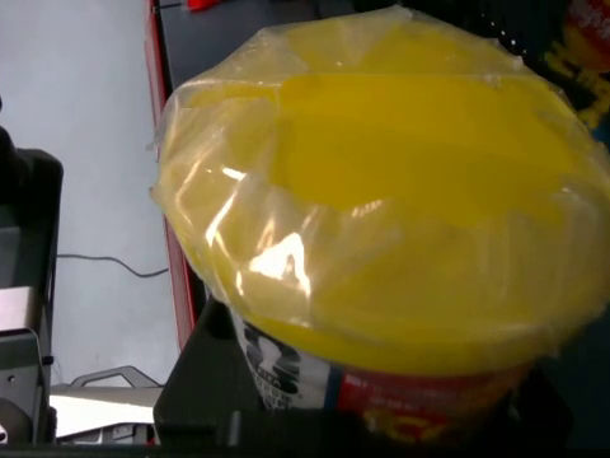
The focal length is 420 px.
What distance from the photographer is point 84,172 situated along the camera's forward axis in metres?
1.471

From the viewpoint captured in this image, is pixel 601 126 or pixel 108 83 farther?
pixel 108 83

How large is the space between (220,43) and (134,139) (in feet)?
4.009

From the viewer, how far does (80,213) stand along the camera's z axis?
4.507 ft

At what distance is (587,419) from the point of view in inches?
9.56

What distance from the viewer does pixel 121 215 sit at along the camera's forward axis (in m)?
1.365

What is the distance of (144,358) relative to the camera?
114.6 centimetres

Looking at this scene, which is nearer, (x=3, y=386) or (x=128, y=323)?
(x=3, y=386)

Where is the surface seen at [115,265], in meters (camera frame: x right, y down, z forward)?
(-0.599, 0.115, 1.303)

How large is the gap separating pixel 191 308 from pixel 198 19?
373 millimetres

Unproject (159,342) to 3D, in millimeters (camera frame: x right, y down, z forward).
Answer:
(-410, 321, 1168)

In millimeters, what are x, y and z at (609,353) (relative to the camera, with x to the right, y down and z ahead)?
(193, 79, 263)

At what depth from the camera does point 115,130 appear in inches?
62.02

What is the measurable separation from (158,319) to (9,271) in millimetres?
791

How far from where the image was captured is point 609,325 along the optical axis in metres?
0.275

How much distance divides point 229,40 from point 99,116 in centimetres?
137.5

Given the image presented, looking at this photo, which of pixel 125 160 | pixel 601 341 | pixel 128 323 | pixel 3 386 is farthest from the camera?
pixel 125 160

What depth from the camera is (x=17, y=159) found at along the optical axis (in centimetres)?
48.8

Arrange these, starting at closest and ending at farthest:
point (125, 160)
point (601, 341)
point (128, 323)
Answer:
point (601, 341) < point (128, 323) < point (125, 160)

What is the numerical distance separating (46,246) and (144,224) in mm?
903

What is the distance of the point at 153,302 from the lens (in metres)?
1.235

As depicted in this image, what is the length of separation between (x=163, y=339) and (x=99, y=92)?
3.664 ft
